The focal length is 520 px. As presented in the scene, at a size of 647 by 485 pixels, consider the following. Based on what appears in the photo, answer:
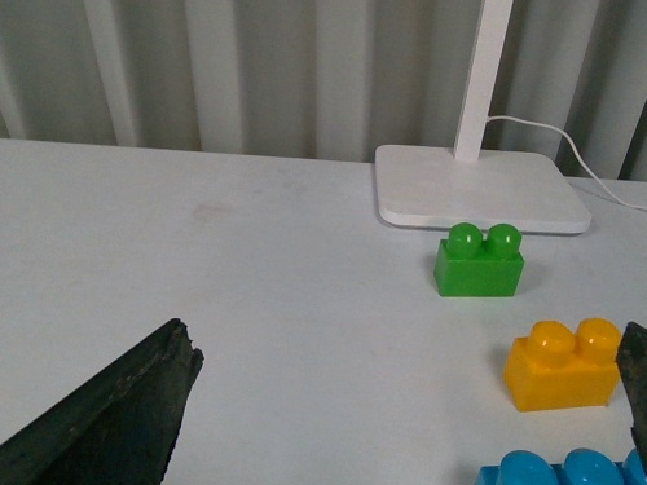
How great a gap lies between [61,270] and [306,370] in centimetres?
23.9

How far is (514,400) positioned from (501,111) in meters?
0.423

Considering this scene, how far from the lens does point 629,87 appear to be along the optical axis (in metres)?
0.587

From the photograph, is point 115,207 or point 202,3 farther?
point 202,3

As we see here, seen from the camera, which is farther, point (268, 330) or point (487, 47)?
point (487, 47)

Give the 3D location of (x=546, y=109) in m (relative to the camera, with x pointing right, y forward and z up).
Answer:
(0.271, 0.610, 0.162)

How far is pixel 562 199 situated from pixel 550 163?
0.090m

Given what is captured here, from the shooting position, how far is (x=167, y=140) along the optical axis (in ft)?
2.398

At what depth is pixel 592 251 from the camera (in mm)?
490

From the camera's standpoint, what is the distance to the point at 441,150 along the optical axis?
24.65 inches

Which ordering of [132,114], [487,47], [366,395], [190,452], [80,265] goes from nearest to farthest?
[190,452] < [366,395] < [80,265] < [487,47] < [132,114]

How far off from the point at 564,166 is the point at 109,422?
0.678 metres

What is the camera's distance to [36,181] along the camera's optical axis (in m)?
0.579

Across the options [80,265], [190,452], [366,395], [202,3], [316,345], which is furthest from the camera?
[202,3]

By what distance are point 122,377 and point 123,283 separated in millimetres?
382

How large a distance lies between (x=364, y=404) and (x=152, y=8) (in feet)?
1.789

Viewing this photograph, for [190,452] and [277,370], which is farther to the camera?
[277,370]

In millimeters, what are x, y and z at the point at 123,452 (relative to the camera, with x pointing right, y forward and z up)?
(-29, 77, -31)

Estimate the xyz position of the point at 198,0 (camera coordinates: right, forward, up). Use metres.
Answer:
(-0.143, 0.598, 0.278)

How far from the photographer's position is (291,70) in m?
0.655

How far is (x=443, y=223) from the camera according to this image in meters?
0.501

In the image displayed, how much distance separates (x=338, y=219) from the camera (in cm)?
52.9

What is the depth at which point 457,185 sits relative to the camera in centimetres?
55.4
